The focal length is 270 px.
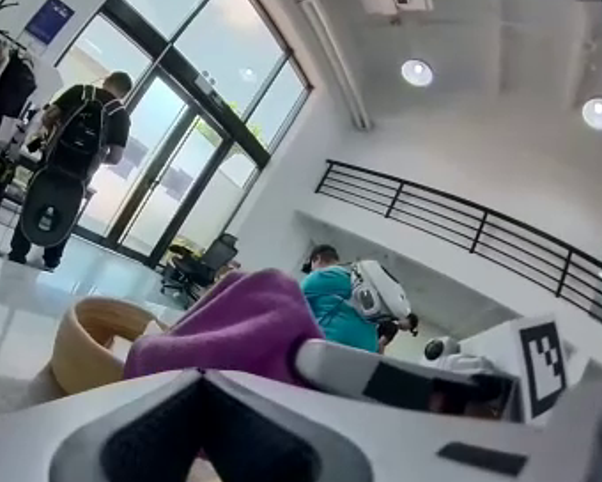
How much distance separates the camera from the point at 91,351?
21.9cm

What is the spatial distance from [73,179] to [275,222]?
4.18m

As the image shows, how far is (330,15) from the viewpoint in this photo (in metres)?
4.16

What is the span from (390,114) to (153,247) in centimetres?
569.3

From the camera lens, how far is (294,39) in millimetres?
4173

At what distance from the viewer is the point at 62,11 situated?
1.40 metres

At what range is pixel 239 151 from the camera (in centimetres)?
437.1

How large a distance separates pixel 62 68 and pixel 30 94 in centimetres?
74.6

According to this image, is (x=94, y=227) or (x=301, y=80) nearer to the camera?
(x=94, y=227)

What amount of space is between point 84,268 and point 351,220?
4.48 m

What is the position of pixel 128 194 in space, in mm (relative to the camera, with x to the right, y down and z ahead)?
(-2270, -659, 3049)

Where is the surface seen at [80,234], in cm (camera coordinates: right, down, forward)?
(-277.6, -8.0, 264.3)

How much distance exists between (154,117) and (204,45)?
133.5 centimetres

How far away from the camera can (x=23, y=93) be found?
1289 mm

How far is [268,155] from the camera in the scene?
4.86 meters

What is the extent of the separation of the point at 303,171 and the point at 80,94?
14.943 feet

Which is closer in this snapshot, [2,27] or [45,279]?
[45,279]

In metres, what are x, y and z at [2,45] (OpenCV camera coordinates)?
(-2.258, -1.736, 0.974)

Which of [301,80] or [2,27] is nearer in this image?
[2,27]

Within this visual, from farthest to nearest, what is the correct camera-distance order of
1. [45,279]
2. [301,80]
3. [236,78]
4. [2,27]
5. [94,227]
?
[301,80] > [236,78] > [94,227] > [2,27] > [45,279]

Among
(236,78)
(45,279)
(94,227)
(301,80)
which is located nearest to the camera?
(45,279)

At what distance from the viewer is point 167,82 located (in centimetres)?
293.2

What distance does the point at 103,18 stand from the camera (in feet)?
6.39
